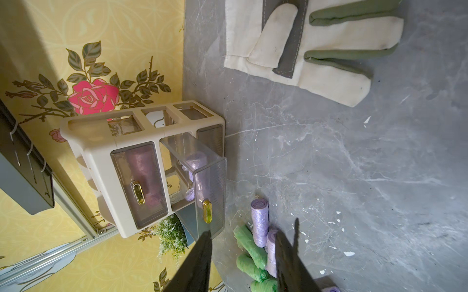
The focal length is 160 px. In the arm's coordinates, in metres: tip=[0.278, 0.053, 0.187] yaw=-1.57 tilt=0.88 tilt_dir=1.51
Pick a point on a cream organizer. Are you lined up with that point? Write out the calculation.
Cream organizer: pixel (145, 151)
Where the gripper would land if it went straight down: (356, 150)
Error right in the picture ~ -0.271 m
Error up in the picture ~ -0.046 m
Picture right, in the arm's axes = (cos(yaw), sin(yaw)) = (cos(-1.57), sin(-1.57)) = (0.001, -1.000)
Picture up, in the arm's axes = (-sin(yaw), cos(yaw)) = (1.000, 0.001)
Move = error right * picture right + error up * picture up = -0.271 * (0.001, -1.000) + (-0.046) * (1.000, 0.001) = (-0.046, 0.271) m
New position = tip + move = (0.278, 0.053) + (-0.046, 0.271) = (0.232, 0.324) m
Length of the move = sqrt((-0.046)**2 + 0.271**2) = 0.275 m
Lined up (within 0.02 m)? 0.275 >= 0.02, so no
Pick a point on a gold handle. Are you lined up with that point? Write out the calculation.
Gold handle: pixel (135, 185)
Where the gripper would land if it went straight down: (356, 150)
Error right in the picture ~ -0.276 m
Error up in the picture ~ -0.106 m
Picture right, in the arm's axes = (cos(yaw), sin(yaw)) = (cos(-1.57), sin(-1.57)) = (0.001, -1.000)
Picture up, in the arm's axes = (-sin(yaw), cos(yaw)) = (1.000, 0.001)
Move = error right * picture right + error up * picture up = -0.276 * (0.001, -1.000) + (-0.106) * (1.000, 0.001) = (-0.106, 0.276) m
New position = tip + move = (0.278, 0.053) + (-0.106, 0.276) = (0.172, 0.329) m
Length of the move = sqrt((-0.106)**2 + 0.276**2) = 0.296 m
Lined up (within 0.02 m)? 0.296 >= 0.02, so no
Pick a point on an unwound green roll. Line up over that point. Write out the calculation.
Unwound green roll: pixel (246, 265)
Where the gripper would land if it went straight down: (356, 150)
Error right in the picture ~ -0.165 m
Error up in the picture ~ -0.380 m
Picture right, in the arm's axes = (cos(yaw), sin(yaw)) = (cos(-1.57), sin(-1.57)) = (0.001, -1.000)
Picture up, in the arm's axes = (-sin(yaw), cos(yaw)) = (1.000, 0.001)
Move = error right * picture right + error up * picture up = -0.165 * (0.001, -1.000) + (-0.380) * (1.000, 0.001) = (-0.380, 0.165) m
New position = tip + move = (0.278, 0.053) + (-0.380, 0.165) = (-0.102, 0.218) m
Length of the move = sqrt((-0.380)**2 + 0.165**2) = 0.414 m
Lined up before moving (within 0.02 m)? 0.414 >= 0.02, so no
